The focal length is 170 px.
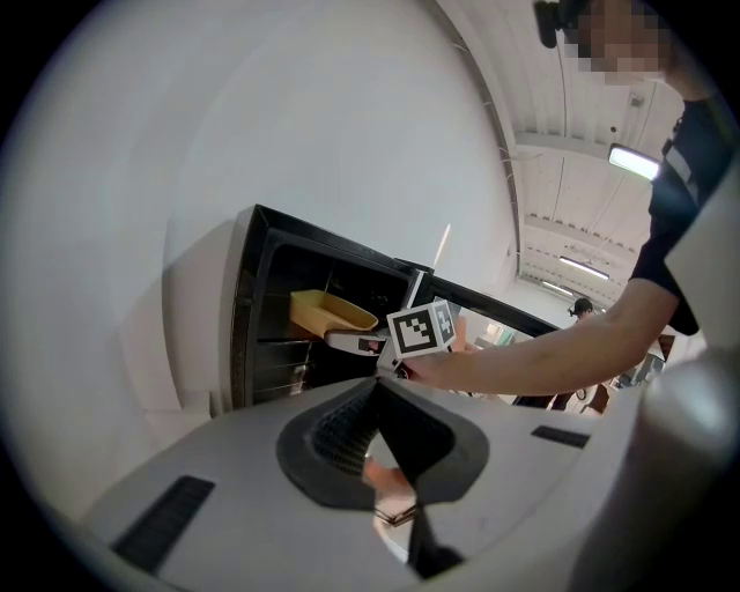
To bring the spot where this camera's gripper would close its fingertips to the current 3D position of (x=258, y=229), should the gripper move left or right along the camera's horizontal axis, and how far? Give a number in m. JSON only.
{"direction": "left", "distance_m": 0.136}

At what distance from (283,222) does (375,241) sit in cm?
59.7

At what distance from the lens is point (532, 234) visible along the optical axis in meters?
2.776

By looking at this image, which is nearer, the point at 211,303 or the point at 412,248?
the point at 211,303

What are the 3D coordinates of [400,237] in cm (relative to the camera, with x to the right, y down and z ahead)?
(13.5, -28.3, 84.9)

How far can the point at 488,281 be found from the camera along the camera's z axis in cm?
252.5

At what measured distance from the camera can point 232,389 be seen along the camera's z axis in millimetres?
202

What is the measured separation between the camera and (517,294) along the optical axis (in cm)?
441.4

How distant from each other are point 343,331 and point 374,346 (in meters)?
0.059

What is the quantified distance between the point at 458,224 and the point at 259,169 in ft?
4.208

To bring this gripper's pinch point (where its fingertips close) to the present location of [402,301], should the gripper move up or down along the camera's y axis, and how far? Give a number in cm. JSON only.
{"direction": "up", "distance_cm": 3.5}

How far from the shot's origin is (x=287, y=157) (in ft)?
1.325

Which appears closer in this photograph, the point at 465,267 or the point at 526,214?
the point at 465,267

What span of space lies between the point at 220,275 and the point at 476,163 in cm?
176.0

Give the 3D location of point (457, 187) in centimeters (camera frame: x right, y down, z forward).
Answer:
(57.3, -72.9, 102.8)

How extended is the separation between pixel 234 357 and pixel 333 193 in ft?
1.849

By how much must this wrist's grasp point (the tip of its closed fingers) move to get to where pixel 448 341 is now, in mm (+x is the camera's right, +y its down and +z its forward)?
(95, 14, 118)

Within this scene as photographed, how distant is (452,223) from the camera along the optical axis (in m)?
1.142

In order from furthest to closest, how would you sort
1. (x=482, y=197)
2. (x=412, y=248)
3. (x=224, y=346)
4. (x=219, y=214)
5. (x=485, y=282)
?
(x=485, y=282)
(x=482, y=197)
(x=412, y=248)
(x=224, y=346)
(x=219, y=214)

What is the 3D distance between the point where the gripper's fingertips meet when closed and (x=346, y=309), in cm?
29.4

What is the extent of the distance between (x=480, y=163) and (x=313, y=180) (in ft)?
4.832

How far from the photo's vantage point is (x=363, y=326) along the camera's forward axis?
1.223ft

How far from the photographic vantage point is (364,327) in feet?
1.216

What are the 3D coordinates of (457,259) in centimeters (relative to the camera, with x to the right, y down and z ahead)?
(70.9, -29.1, 139.0)

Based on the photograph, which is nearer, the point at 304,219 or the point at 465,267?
the point at 304,219

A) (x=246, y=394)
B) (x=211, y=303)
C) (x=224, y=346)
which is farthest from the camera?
(x=224, y=346)

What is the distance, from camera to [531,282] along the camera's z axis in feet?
13.872
